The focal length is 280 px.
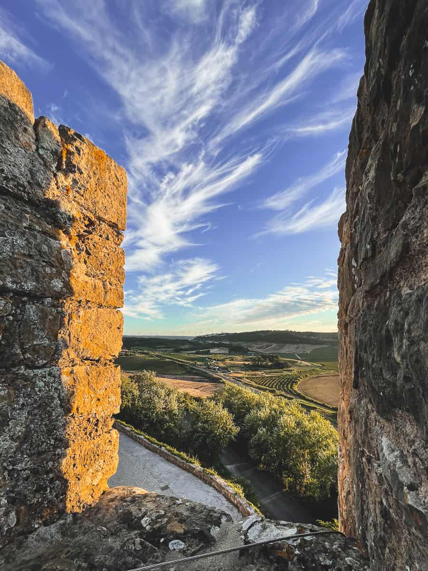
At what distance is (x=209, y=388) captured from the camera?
45.7m

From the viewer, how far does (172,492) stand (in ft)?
33.8

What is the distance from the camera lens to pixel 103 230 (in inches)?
114

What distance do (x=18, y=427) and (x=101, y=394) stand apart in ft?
2.52

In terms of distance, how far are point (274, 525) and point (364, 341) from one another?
1547mm

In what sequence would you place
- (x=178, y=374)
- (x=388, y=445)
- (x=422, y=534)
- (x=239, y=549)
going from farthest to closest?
(x=178, y=374), (x=239, y=549), (x=388, y=445), (x=422, y=534)

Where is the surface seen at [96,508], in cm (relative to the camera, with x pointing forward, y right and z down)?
(238, -101, 192)

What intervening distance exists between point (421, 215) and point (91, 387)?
109 inches

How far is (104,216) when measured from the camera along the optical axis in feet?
9.50

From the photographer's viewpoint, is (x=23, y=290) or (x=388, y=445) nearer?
(x=388, y=445)

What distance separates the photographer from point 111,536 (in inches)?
79.8

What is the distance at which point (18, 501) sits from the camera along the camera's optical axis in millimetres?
1971

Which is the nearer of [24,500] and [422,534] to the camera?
[422,534]

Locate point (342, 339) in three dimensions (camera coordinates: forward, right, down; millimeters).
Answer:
(2824, 1314, 551)

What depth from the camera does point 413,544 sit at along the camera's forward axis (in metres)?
1.27

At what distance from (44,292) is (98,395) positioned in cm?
111

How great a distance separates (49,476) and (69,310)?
4.22 ft

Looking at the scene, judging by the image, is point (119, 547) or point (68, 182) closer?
point (119, 547)

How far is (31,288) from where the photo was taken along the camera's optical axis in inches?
84.2

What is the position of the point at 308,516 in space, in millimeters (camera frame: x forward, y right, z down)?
(13062, 4481, 10882)

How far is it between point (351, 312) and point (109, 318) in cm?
233

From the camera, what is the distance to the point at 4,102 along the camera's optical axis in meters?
2.05

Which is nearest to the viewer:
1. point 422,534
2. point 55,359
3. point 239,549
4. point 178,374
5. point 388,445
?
point 422,534
